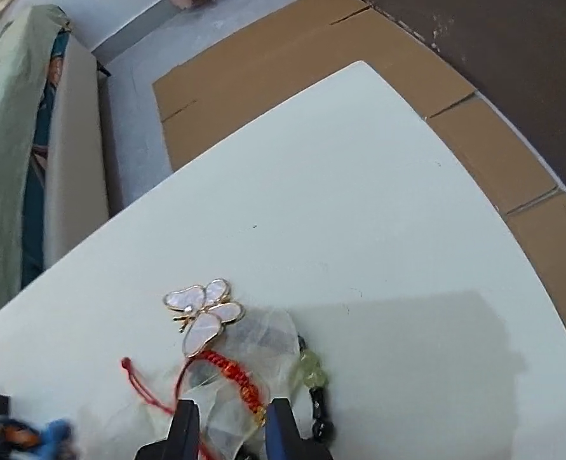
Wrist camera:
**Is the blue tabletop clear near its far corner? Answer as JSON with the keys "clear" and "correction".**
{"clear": true, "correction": "The tabletop is white, not blue."}

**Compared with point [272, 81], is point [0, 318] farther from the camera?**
no

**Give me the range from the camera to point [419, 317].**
roughly 5 inches

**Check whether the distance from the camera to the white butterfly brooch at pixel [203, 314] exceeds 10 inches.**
no

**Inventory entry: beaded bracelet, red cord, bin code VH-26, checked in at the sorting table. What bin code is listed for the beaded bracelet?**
Bin code VH-26

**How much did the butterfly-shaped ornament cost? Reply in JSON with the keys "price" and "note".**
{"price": null, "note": "The photo can't show what the ornament cost."}

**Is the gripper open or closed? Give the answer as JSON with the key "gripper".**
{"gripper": "open"}

